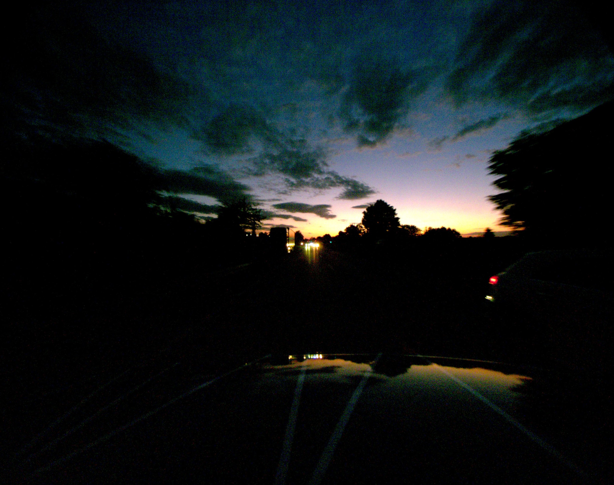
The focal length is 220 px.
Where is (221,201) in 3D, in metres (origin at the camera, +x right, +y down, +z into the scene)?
(-15.87, -7.87, 39.31)

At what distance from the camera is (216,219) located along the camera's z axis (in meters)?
39.2

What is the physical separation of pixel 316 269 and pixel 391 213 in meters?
51.8

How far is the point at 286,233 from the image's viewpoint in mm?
29870

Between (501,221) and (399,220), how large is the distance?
42863 millimetres

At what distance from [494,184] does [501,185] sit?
2.61ft

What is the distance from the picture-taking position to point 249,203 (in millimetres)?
42035

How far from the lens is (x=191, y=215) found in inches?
1070

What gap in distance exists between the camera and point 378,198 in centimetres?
6087

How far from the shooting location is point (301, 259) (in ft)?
70.5

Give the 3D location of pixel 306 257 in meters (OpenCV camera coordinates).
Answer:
(-0.18, 1.35, 23.80)

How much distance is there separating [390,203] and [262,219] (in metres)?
38.3

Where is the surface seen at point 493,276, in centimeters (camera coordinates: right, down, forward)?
(267, 46, 311)

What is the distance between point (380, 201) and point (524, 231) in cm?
4140

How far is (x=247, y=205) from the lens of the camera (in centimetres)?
4197

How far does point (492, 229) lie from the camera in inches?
1346

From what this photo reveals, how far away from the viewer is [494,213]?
22178 millimetres

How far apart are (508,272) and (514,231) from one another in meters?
26.0
